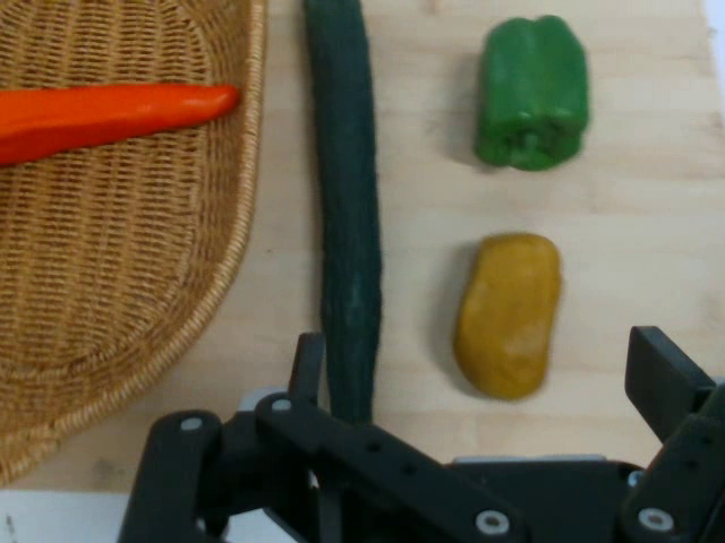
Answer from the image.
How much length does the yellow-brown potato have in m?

about 0.088 meters

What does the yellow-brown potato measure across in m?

about 0.048 meters

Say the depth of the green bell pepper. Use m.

about 0.363 meters

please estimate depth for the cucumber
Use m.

about 0.370 meters

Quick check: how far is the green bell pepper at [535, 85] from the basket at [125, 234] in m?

about 0.248 meters

